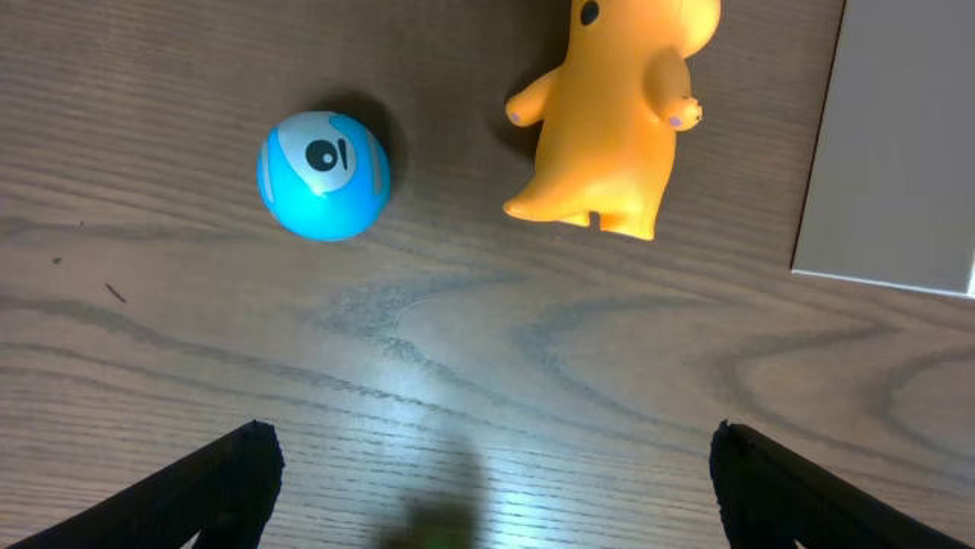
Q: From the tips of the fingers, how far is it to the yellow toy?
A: 16.0 centimetres
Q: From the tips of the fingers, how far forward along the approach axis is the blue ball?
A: 13.2 centimetres
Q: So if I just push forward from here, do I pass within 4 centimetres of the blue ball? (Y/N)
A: N
